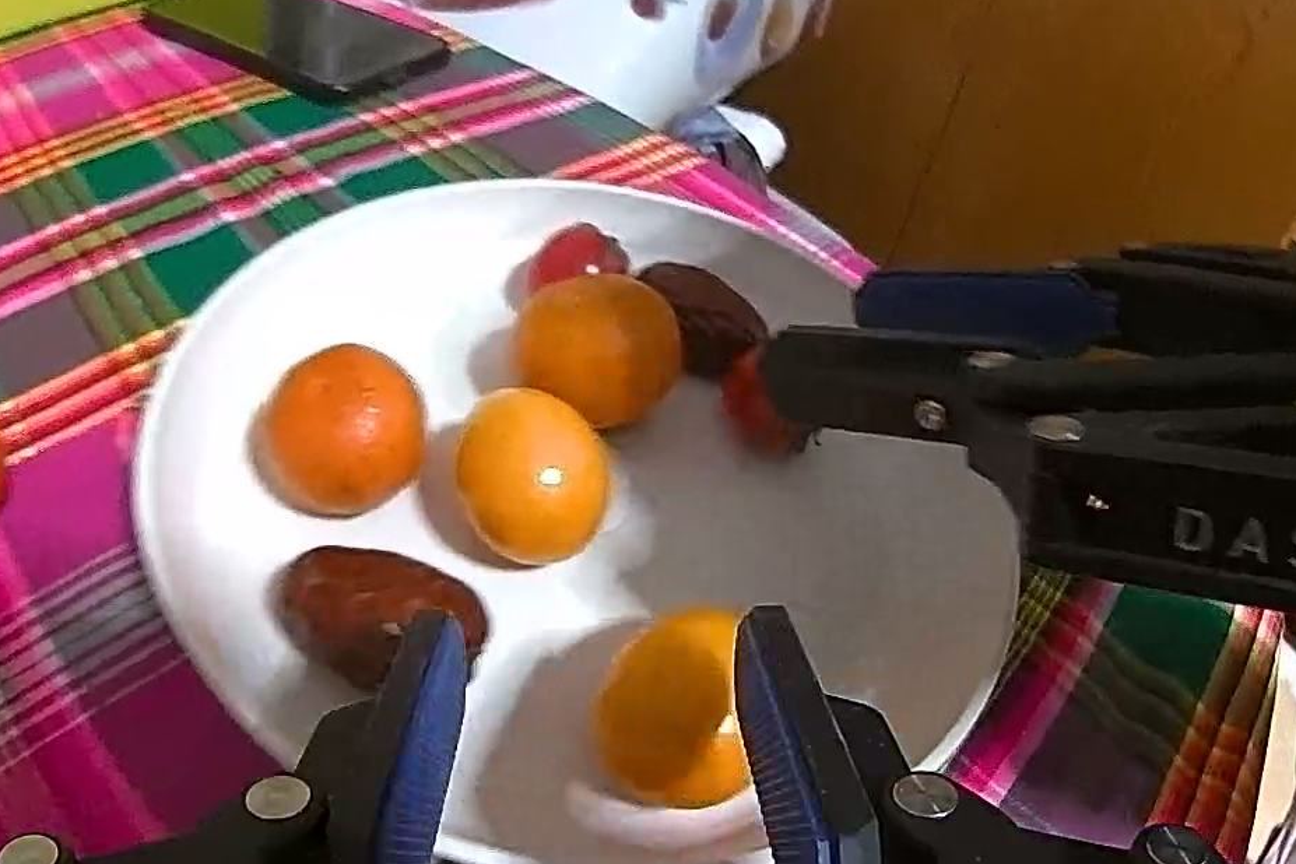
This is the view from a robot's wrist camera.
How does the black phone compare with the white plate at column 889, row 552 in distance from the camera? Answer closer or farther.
Farther.
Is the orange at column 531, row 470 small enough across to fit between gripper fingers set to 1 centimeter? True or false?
False.
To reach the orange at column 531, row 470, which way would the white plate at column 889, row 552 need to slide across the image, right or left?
Left.
